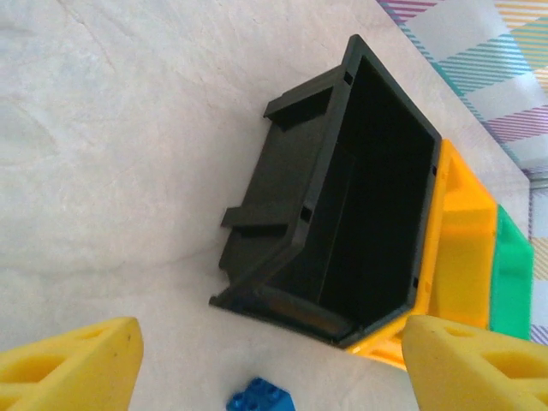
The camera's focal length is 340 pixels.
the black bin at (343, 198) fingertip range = 22.1 centimeters
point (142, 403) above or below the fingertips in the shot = below
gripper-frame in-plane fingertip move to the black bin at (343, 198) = right: 6.6 centimeters and down: 5.2 centimeters
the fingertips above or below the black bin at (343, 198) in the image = below
